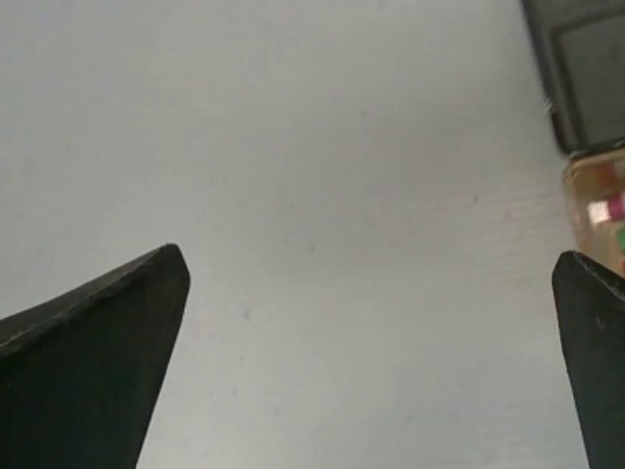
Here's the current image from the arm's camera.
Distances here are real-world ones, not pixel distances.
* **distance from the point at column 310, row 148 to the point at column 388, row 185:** 4.5cm
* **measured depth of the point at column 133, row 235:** 36.4cm
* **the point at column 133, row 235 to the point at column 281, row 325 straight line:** 10.0cm
